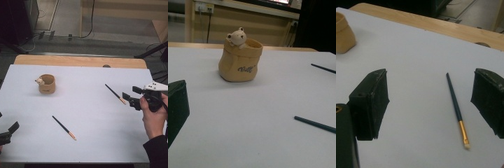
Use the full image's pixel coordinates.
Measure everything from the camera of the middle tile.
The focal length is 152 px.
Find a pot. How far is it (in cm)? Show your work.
Position in the image: (240, 60)
Edge pixels: (233, 82), (246, 36)
Size in pixels = sqrt((246 - 233)^2 + (82 - 36)^2) = 48 px
Actual size: about 9.2 cm
Distance from the camera = focal length * actual size / size in pixels = 152 * 9.2 / 48 = 29.1 cm
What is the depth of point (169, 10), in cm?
333.8
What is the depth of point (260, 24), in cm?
178.6
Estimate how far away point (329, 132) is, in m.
0.242
